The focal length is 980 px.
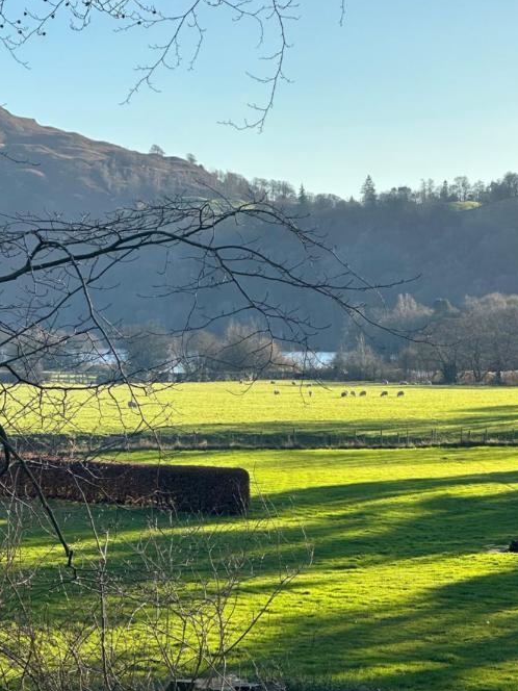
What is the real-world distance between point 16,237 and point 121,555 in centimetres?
1411

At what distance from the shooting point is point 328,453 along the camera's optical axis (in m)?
38.7

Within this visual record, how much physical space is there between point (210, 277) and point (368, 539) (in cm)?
1783

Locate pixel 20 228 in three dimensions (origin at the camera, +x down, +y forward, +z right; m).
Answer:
(-0.45, 3.75, -0.91)

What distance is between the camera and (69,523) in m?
20.7

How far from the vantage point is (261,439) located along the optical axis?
42.5 metres

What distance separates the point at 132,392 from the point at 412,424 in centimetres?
5001

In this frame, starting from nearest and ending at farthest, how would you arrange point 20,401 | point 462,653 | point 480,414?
point 20,401
point 462,653
point 480,414

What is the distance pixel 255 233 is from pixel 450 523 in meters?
19.8

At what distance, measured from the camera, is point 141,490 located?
937 inches

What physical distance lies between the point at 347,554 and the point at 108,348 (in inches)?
635

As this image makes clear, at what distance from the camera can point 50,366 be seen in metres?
4.06

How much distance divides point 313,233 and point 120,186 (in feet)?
9.78

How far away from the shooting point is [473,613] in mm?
13844

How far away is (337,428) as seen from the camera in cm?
5042

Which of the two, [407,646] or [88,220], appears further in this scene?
[407,646]

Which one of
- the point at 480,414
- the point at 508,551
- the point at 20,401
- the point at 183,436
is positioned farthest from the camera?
the point at 480,414

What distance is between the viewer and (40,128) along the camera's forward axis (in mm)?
7369

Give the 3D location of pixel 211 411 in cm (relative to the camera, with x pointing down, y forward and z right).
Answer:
(420, 6196, -301)

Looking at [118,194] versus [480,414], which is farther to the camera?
[480,414]

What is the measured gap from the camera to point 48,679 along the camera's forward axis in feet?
17.8

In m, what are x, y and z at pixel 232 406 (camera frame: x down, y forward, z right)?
(4.38, 70.13, -1.91)

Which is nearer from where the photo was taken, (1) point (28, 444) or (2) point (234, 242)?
(2) point (234, 242)
